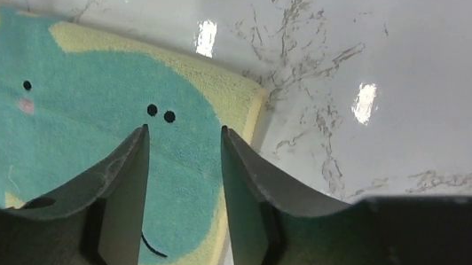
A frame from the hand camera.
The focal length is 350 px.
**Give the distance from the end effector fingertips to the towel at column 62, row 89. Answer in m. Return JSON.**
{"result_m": 0.157}

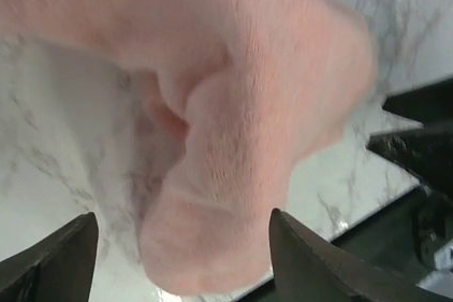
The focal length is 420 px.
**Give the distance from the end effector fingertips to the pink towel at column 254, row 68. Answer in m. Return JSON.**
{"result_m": 0.065}

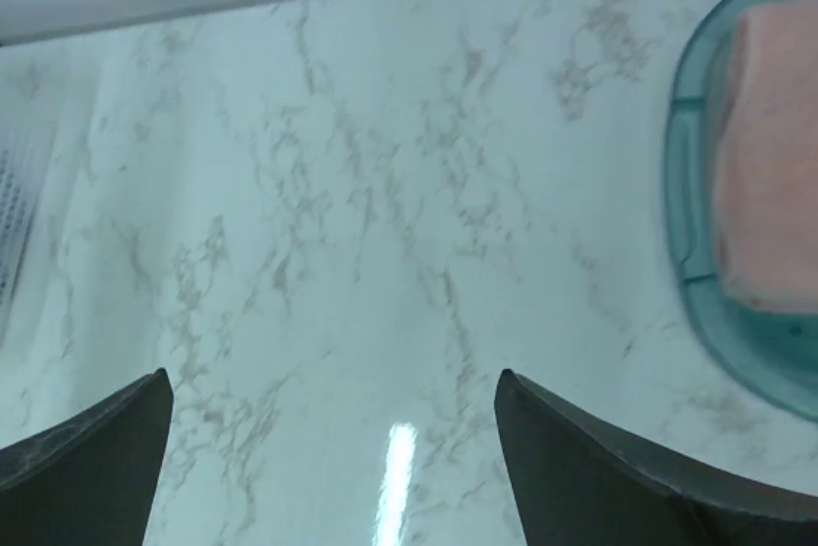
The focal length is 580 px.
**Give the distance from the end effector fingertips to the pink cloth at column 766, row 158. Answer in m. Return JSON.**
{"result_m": 0.301}

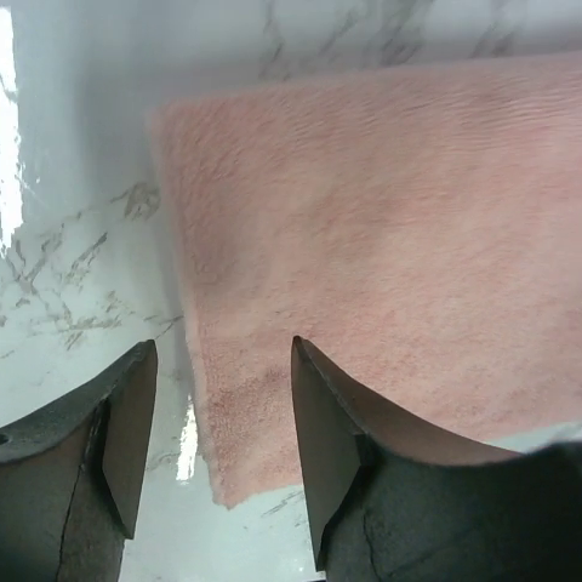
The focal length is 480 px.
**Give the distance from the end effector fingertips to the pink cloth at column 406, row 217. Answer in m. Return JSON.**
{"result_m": 0.093}

